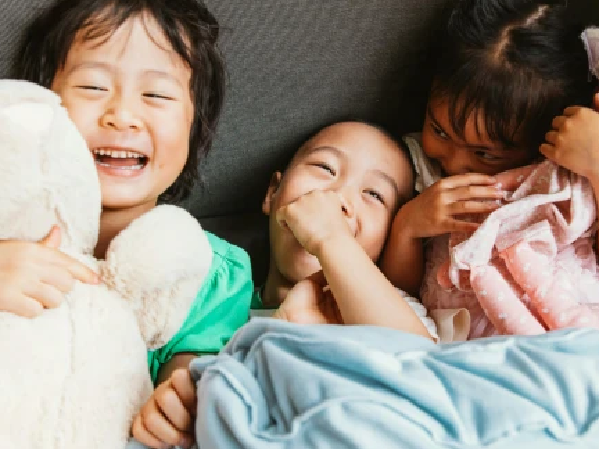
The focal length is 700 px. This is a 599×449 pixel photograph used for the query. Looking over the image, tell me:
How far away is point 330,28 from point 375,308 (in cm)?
44

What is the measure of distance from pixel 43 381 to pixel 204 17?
0.58 meters

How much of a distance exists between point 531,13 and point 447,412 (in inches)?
25.3

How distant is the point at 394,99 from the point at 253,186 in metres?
0.28

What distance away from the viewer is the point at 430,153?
1082mm

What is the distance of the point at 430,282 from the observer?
1063mm

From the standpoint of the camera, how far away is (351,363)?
2.02ft

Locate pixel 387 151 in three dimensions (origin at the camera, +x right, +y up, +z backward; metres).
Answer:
(0.14, 0.11, -1.08)

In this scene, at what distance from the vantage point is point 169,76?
3.16 ft

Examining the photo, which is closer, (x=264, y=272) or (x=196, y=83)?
(x=196, y=83)

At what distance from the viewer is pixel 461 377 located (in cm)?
60

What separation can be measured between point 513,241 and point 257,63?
473 mm

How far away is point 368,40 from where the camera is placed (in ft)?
3.50

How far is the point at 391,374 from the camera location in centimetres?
60

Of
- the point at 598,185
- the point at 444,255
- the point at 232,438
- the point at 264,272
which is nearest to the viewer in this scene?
the point at 232,438

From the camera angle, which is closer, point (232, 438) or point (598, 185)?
point (232, 438)

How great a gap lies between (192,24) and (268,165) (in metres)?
0.27

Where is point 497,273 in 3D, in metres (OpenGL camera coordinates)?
(0.27, -0.07, -0.92)

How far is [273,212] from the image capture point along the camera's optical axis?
111cm

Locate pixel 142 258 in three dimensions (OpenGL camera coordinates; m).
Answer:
(-0.16, -0.03, -0.73)

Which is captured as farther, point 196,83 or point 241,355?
point 196,83

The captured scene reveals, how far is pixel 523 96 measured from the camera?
0.95 metres

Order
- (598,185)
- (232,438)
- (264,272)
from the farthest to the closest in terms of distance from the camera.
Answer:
(264,272), (598,185), (232,438)
